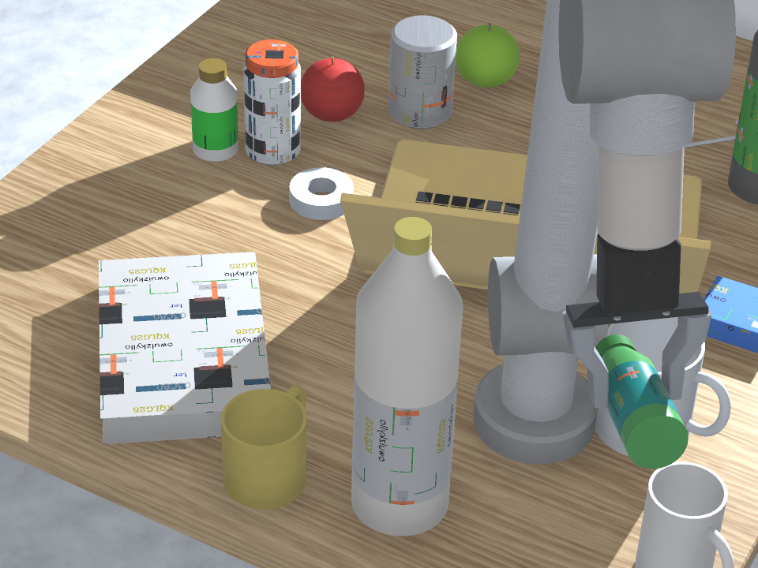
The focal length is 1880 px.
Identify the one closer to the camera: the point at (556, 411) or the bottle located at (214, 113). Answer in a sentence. That's the point at (556, 411).
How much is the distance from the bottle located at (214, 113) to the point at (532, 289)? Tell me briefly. 0.55 m or so.
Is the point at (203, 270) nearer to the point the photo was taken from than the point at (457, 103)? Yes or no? Yes
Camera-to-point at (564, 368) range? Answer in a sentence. The camera is 1.69 m from the point at (564, 368).
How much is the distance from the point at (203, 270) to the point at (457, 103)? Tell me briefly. About 0.45 m, straight-line.
